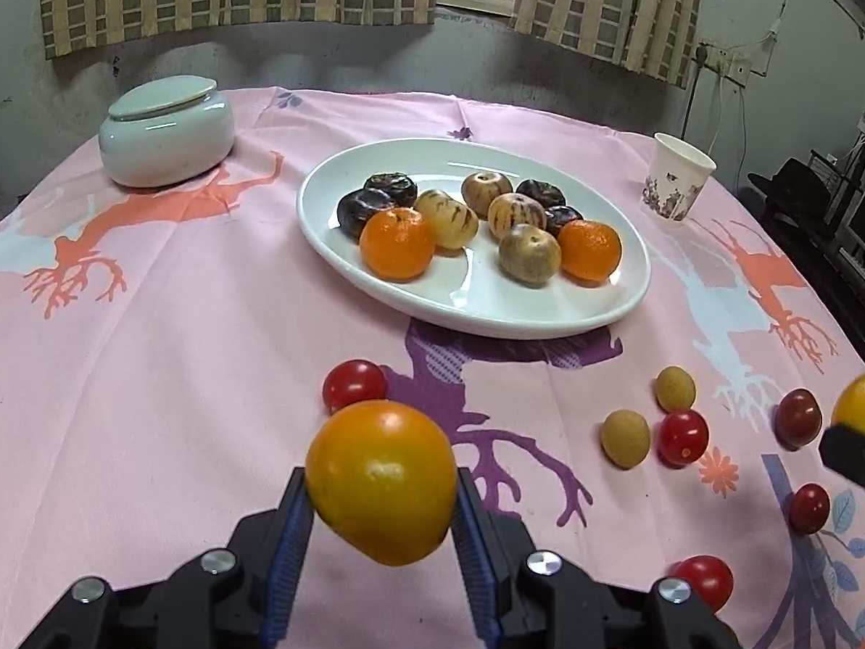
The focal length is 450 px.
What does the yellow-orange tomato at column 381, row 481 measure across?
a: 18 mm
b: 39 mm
b
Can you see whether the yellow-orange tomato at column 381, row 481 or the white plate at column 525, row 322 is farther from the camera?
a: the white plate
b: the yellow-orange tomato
a
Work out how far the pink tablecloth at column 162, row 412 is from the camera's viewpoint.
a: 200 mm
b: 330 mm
a
